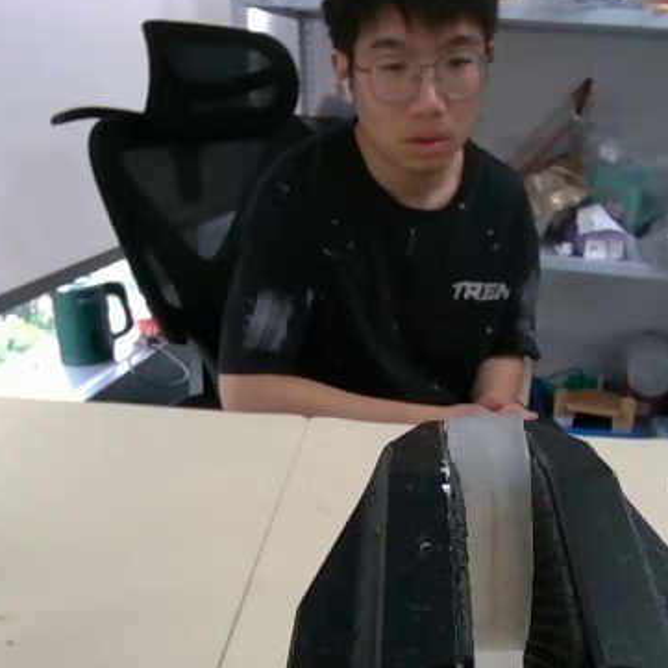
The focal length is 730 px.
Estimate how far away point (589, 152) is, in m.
1.480
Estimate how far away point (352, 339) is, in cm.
90.7
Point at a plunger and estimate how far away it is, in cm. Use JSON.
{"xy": [491, 557], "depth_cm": 8.4}
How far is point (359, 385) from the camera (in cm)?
93.1
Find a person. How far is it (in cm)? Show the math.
Position in the image: (396, 261)
Edge pixels: (261, 184), (522, 184)
Size in the image = 522 - 261 = 261 px
True size ≈ 34.8 cm
Distance from the camera = focal length · true size / size in the image = 730 · 34.8 / 261 = 97.3 cm
